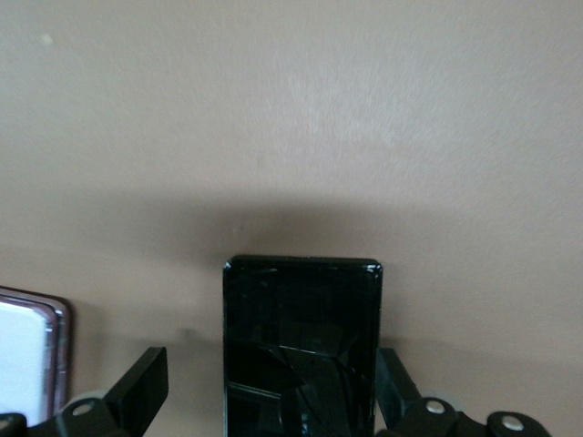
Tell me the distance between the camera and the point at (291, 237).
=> 16.3 centimetres
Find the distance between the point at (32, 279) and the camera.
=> 17.4 centimetres
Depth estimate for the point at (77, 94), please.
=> 15.9 centimetres
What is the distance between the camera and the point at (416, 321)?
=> 16.5 centimetres
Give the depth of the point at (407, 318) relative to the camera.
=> 16.5 centimetres
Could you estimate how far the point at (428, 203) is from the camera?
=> 15.7 centimetres
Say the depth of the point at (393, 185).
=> 15.6 centimetres
